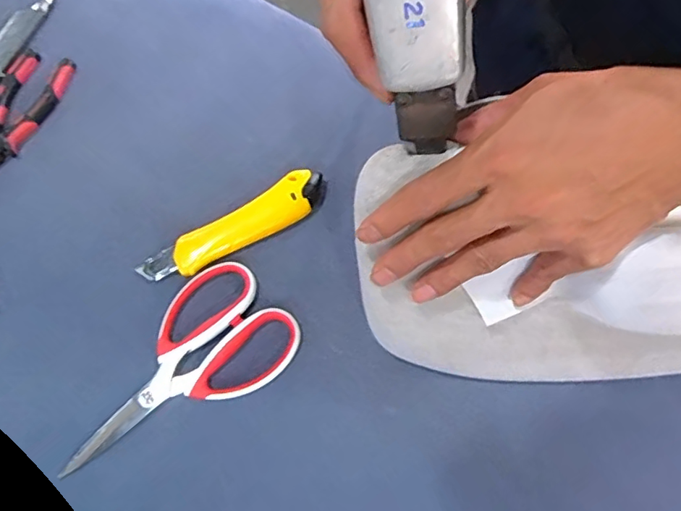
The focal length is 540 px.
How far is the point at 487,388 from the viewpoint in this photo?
402mm

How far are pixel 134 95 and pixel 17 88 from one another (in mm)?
103

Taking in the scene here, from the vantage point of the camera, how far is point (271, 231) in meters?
0.446

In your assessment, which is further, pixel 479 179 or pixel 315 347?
pixel 315 347

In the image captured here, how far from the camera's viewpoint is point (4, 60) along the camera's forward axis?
50.1cm

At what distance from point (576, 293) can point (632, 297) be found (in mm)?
31

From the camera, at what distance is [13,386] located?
16.00 inches

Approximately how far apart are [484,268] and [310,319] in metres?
0.171

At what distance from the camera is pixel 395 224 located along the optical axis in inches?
11.09

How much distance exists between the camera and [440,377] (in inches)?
15.97

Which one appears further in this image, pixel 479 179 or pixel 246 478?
pixel 246 478

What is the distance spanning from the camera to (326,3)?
25.5 cm

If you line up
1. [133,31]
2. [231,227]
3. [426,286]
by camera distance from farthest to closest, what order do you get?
[133,31] > [231,227] > [426,286]

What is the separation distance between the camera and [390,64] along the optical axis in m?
0.240

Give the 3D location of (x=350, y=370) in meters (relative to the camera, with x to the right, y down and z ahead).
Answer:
(0.008, 0.088, 0.412)

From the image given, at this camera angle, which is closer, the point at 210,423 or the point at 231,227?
the point at 210,423

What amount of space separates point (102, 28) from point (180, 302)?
308 mm

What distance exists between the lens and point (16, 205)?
0.454 meters

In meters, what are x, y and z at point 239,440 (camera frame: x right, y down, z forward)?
(-0.074, 0.137, 0.398)

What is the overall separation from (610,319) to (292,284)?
0.235 m

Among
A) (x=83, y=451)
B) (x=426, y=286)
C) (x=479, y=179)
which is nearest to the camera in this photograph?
(x=479, y=179)

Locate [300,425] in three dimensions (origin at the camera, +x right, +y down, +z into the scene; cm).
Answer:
(-3.0, 12.7, 40.3)

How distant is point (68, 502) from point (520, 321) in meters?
0.329
